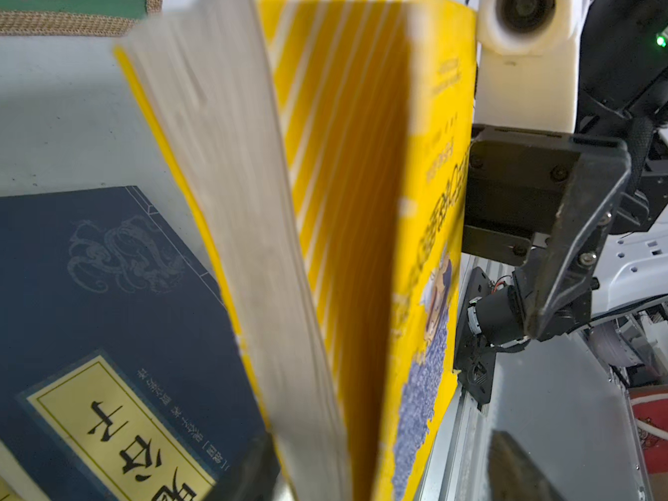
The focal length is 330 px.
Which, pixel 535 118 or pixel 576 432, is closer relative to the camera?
pixel 535 118

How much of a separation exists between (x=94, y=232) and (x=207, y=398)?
0.335 ft

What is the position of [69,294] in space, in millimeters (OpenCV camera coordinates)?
(-119, 19, 171)

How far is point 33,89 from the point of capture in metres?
0.24

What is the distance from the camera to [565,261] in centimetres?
12.5

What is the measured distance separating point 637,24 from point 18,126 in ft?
1.15

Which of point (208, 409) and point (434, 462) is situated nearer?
point (208, 409)

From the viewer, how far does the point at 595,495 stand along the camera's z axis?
1.472ft

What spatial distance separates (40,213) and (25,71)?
0.396 ft

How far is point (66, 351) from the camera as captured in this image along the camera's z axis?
0.516ft

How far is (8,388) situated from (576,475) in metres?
0.61

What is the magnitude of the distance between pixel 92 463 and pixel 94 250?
0.313ft

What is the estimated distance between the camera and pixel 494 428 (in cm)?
37.3

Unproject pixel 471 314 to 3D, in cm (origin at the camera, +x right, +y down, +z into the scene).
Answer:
(18.3, 7.8, 42.0)

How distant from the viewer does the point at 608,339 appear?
0.64m

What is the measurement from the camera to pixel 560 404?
1.634 ft

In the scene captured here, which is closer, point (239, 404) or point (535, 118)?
point (535, 118)

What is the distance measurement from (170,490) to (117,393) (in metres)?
0.05

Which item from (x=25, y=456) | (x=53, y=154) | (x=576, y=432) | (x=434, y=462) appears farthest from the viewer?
(x=576, y=432)

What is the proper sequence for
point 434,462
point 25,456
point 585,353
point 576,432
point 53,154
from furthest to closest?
point 585,353 > point 576,432 > point 434,462 > point 53,154 > point 25,456

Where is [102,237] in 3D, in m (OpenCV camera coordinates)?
(-0.122, -0.006, 0.198)

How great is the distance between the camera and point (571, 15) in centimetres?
11.3

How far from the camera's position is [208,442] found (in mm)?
176
